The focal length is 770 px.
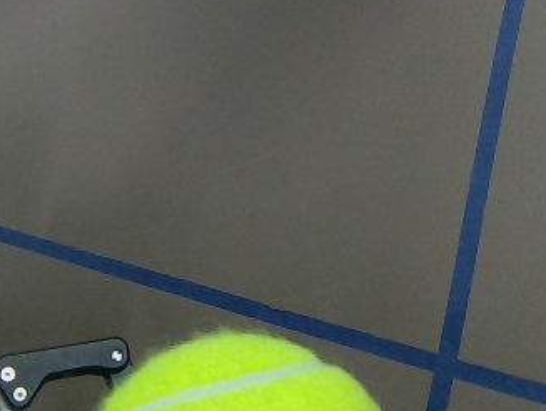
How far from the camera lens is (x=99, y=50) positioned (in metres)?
0.507

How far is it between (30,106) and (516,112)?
308mm

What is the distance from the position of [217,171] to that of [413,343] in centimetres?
14.9

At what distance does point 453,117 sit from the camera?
45.0cm

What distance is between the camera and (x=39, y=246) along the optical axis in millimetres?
496

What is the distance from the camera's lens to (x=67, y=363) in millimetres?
351

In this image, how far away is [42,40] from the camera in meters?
0.518

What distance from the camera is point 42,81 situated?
1.684ft

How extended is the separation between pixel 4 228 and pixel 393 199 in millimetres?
254

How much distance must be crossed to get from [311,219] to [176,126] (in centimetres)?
10.5

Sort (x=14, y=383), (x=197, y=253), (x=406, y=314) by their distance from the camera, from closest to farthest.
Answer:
(x=14, y=383) → (x=406, y=314) → (x=197, y=253)

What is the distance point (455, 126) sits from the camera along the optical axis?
1.474 feet

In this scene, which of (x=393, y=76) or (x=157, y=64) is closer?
(x=393, y=76)

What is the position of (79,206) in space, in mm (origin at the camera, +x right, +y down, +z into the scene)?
(-126, 1, 493)

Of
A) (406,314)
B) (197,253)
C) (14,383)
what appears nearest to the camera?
(14,383)

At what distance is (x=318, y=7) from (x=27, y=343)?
28.1 centimetres

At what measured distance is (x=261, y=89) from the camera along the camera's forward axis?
18.80 inches

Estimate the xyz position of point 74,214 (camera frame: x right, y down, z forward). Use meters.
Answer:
(-0.129, 0.006, 0.493)

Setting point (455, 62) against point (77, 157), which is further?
point (77, 157)

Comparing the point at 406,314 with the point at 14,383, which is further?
the point at 406,314

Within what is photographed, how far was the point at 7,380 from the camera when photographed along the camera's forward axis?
339 mm

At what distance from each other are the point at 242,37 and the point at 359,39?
0.073 metres

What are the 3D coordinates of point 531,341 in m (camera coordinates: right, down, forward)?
(0.132, 0.069, 0.425)
